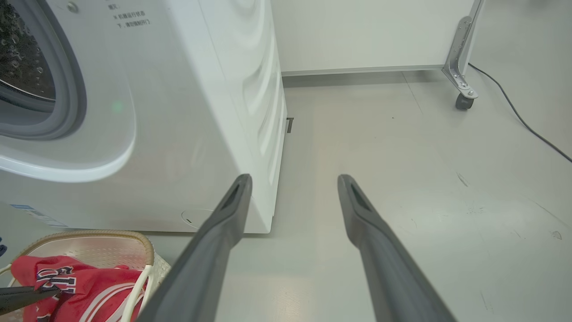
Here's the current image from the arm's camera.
Operator: i need the depth for the caster wheel at [462, 101]
In mm, please. Roughly is fine.
Robot: 718
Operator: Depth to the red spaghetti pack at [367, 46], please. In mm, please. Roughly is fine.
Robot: red spaghetti pack not found
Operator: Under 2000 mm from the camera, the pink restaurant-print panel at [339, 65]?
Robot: no pink restaurant-print panel visible
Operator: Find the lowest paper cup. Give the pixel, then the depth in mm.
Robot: no lowest paper cup in view
